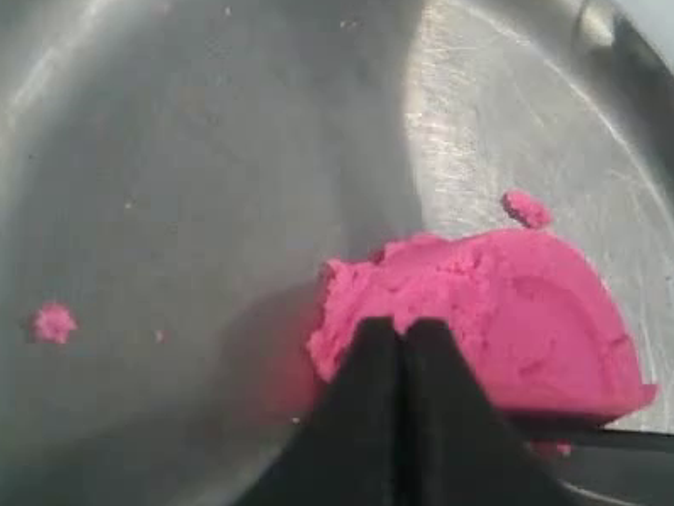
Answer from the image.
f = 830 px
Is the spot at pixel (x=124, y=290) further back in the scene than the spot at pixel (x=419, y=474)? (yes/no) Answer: Yes
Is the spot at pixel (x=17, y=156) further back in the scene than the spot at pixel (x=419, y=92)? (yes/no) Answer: No
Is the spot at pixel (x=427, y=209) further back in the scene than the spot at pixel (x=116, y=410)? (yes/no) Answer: Yes
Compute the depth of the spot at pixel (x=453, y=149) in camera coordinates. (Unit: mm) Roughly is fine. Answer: Approximately 220 millimeters
